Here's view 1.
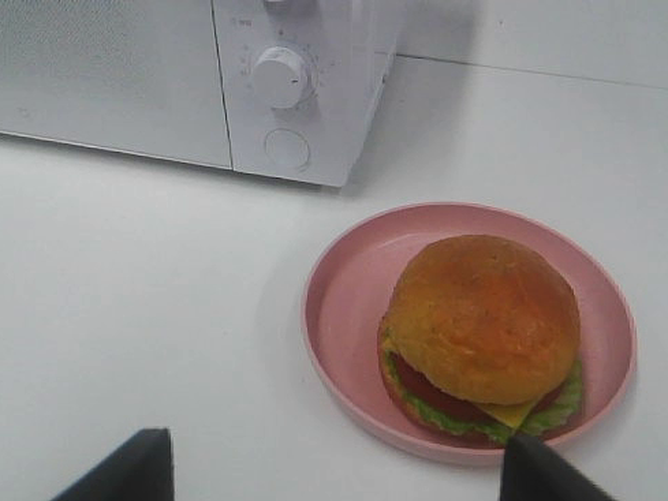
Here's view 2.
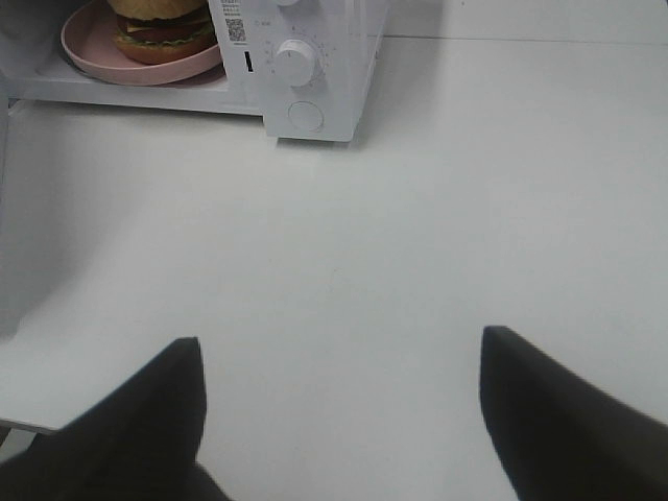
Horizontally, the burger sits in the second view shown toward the left.
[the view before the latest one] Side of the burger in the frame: right.
